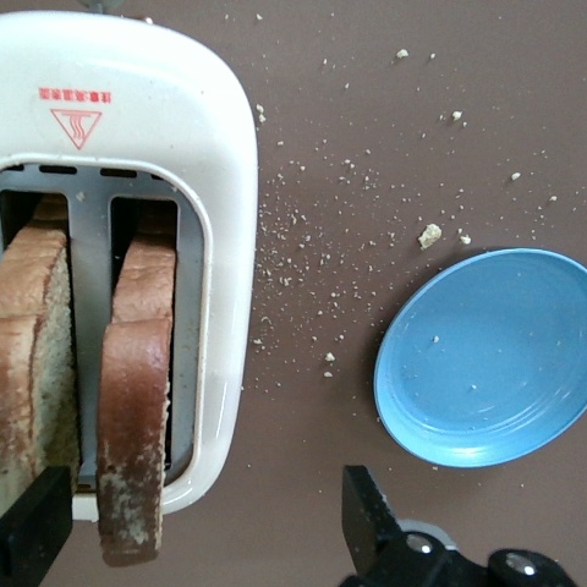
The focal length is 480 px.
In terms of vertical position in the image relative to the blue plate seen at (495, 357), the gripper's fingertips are further down.
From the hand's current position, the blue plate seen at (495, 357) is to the right.
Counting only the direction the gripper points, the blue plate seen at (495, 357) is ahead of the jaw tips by 0.232 m.
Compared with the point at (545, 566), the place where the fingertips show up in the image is higher.
